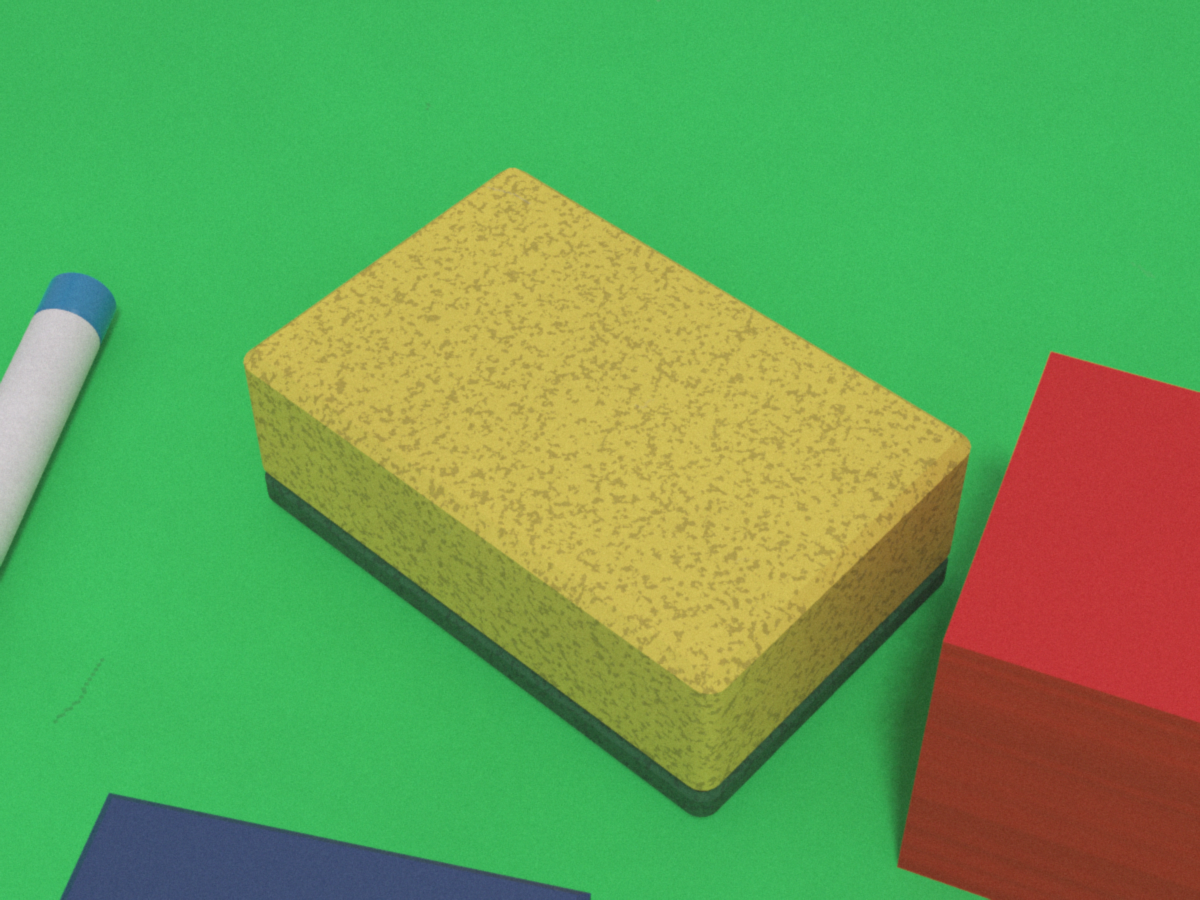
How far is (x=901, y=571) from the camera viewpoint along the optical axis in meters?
0.305

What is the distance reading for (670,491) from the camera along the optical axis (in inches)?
11.57

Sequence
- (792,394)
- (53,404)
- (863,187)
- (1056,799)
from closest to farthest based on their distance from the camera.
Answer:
(1056,799) < (792,394) < (53,404) < (863,187)

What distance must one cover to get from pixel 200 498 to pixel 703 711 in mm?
103

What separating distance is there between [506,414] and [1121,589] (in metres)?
0.094

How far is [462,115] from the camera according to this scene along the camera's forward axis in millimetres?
402

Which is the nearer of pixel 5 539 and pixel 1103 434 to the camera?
pixel 1103 434

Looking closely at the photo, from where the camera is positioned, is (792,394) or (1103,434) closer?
(1103,434)

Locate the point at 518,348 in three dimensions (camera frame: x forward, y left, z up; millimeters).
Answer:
(313, 12, 15)

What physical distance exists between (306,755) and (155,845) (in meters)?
0.075

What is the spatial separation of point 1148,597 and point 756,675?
54 millimetres

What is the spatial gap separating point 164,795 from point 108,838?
0.231 feet

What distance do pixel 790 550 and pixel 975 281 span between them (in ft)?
0.339

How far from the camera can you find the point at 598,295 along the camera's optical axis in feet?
1.052

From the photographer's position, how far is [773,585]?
283mm

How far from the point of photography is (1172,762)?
0.824 feet

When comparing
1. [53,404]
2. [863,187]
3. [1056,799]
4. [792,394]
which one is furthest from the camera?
[863,187]

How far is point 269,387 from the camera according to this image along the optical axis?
31.1cm

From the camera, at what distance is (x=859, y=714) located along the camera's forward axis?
30.9 cm

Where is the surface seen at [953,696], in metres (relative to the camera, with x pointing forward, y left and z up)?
(0.259, -0.044, -0.031)

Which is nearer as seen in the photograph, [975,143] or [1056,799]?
[1056,799]

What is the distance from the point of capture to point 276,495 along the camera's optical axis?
333 mm

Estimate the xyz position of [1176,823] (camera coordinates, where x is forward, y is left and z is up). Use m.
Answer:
(0.259, -0.072, -0.047)
